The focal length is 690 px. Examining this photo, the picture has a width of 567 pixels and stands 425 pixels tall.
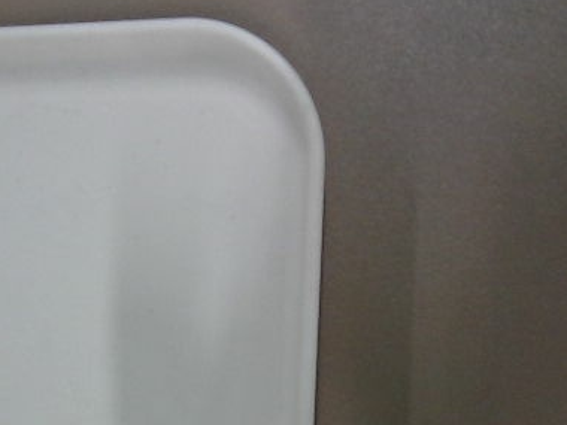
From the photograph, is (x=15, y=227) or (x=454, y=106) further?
(x=15, y=227)

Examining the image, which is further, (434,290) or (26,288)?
(26,288)

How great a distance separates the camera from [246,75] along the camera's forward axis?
0.579 ft

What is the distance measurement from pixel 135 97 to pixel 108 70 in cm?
1.1

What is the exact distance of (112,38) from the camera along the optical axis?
185mm

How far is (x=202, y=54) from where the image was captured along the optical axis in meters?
0.179

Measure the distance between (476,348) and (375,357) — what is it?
0.076 feet

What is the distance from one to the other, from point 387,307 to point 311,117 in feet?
0.164

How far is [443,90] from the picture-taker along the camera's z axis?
0.546ft

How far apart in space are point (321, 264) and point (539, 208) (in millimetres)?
51

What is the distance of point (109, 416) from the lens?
6.89 inches

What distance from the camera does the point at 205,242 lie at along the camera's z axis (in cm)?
17.4

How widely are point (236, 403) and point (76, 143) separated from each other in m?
0.081

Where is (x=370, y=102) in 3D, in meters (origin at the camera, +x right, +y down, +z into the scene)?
(0.021, -0.026, 0.170)

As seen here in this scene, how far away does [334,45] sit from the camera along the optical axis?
173 millimetres

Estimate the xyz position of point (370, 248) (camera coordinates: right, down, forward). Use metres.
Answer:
(0.021, 0.009, 0.166)

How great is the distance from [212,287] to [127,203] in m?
0.032

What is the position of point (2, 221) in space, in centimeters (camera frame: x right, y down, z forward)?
(-7.7, 0.2, 18.7)

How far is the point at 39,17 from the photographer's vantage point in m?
0.190

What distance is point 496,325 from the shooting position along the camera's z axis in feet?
0.521
